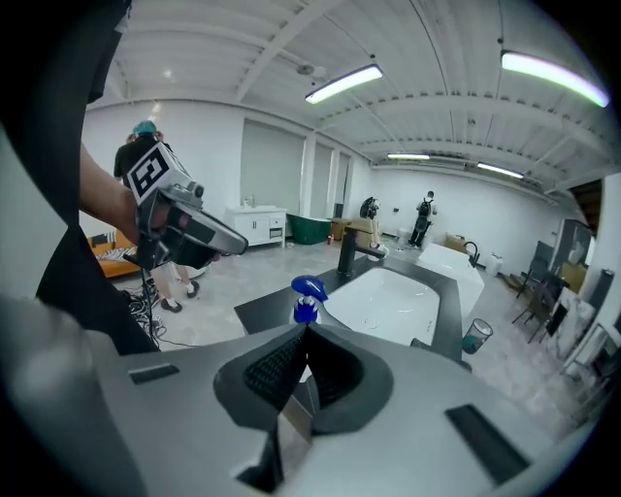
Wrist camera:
Query: How far away from the viewer does point <341, 226> sit? Answer in cm. Just the number.
Result: 349
Query: Is the distance from the camera to point <345, 298> smaller than the distance from the camera to point <257, 253>? Yes or no?
Result: yes
Query: camera to point <227, 176> distance pls
Answer in cm. Just the number.
Result: 225
Query: What is the true 3D distance from point <290, 145> to point <345, 298>? Answer in cm. Just the number.
Result: 364
Query: How far is point <423, 144> from me, looking through this camera? Answer in cm. Just the number.
Result: 263
